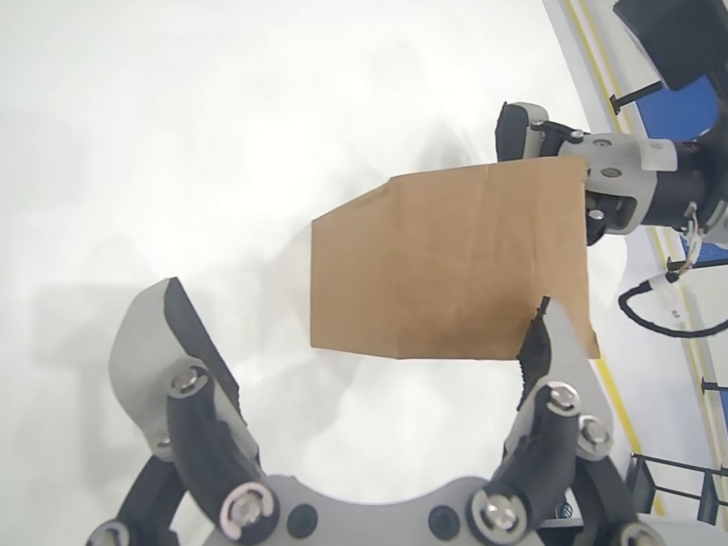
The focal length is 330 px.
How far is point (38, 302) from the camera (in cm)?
12.5
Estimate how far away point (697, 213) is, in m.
0.191
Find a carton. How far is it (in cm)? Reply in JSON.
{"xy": [452, 266], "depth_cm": 12.6}
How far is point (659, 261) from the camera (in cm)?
270.1
